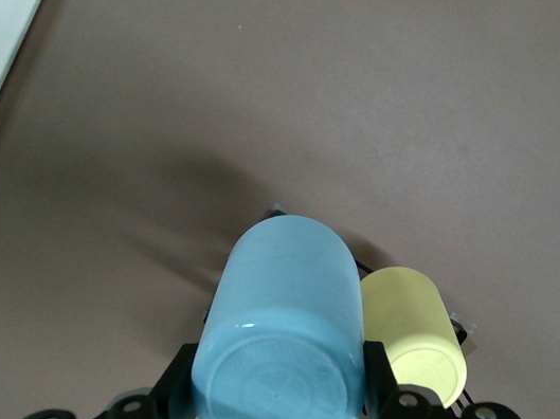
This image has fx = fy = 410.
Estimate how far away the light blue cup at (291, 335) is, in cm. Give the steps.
Real size ≈ 5.3 cm
Edge pixels: (202, 335), (362, 335)
Size in the image = 362 - 202 = 160 px
Distance from the camera = focal length * real size / size in the image = 410 * 5.3 / 160 = 13.6 cm
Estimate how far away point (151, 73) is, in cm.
35.3
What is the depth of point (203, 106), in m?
0.36
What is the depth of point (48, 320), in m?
0.40
